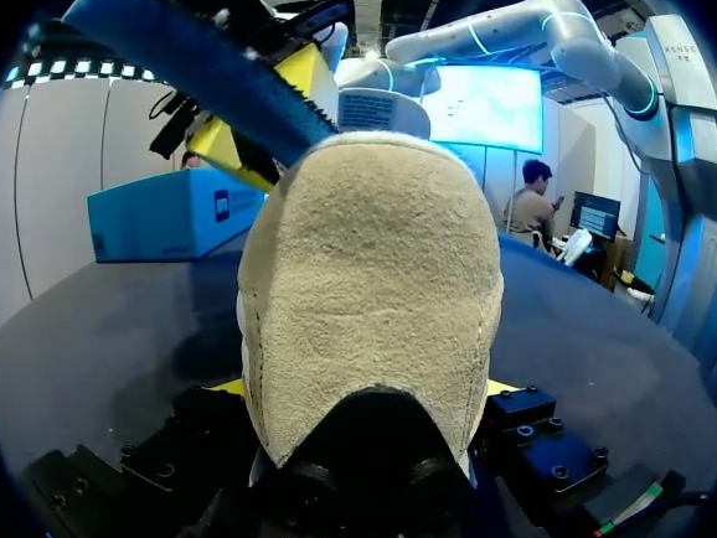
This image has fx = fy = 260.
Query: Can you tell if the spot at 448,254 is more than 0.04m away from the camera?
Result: yep
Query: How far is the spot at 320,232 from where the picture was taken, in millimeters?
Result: 61mm
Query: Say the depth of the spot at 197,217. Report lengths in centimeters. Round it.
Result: 34cm
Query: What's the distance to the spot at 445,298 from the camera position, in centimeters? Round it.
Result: 6cm
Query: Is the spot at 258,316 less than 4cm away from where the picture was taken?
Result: nope
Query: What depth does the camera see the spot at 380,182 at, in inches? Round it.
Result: 2in
